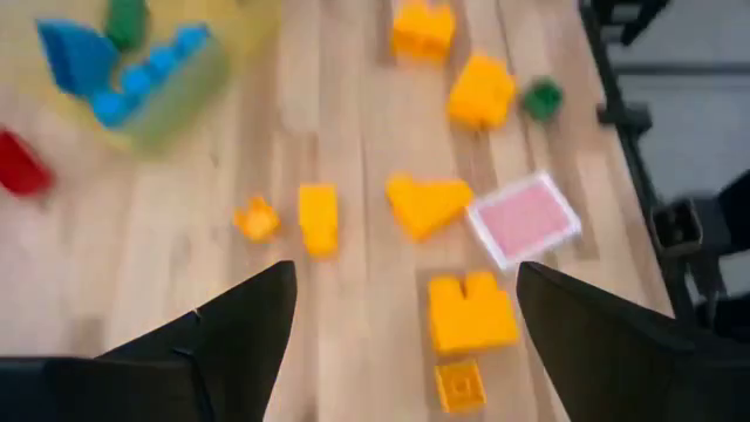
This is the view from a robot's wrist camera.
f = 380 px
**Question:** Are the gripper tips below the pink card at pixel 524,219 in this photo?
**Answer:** yes

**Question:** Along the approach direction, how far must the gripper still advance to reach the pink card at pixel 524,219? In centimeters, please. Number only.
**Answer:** 23.1

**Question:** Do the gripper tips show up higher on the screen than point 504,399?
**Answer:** yes

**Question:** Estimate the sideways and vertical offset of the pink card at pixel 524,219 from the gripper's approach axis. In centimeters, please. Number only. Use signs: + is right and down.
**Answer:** 12.4, 6.8

